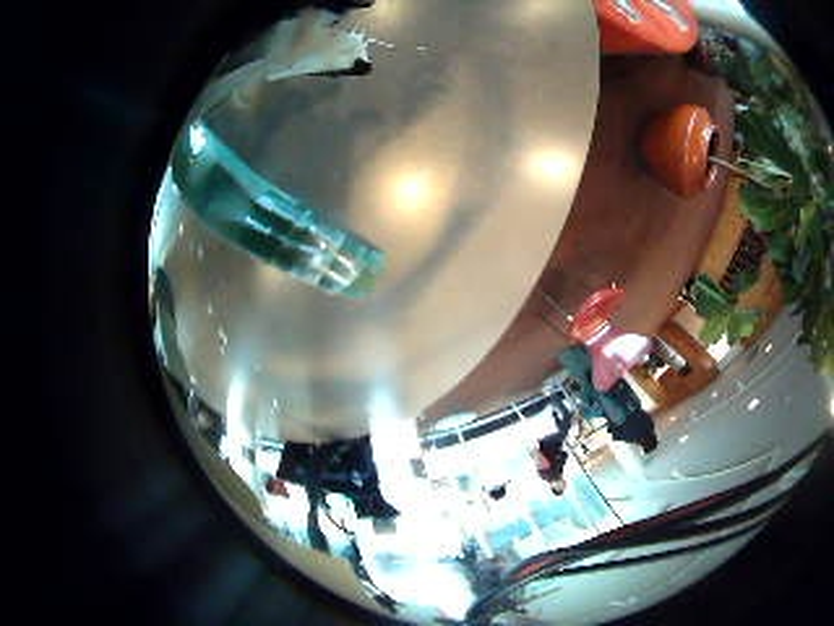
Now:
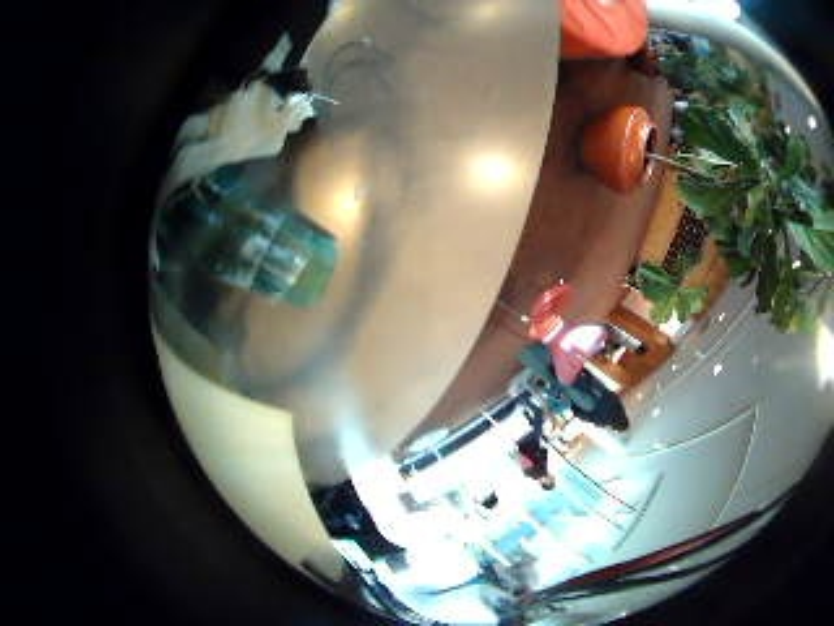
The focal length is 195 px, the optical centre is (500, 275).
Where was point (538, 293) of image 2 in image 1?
[587, 294]
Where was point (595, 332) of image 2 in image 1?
[640, 343]
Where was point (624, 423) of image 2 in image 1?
[651, 443]
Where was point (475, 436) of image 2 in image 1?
[500, 427]
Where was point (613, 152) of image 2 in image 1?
[675, 153]
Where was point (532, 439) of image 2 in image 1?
[555, 441]
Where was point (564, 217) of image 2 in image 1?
[622, 218]
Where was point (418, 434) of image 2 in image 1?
[446, 411]
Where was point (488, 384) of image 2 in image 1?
[523, 378]
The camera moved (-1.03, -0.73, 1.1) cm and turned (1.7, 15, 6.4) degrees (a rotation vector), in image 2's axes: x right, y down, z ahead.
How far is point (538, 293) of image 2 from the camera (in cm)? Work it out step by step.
Same point in image 1: (587, 294)
Lens distortion: small
With the camera's turn undone = (587, 294) rotated by (-1.7, -15, -6.4) degrees = (533, 292)
Disparity in x = 533 − 538 = -5 px, too small to triangulate
Depth ≈ 192.9 cm
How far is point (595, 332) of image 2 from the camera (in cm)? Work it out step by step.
Same point in image 1: (640, 343)
Lens distortion: too large to triangulate
Depth ≈ 128.8 cm
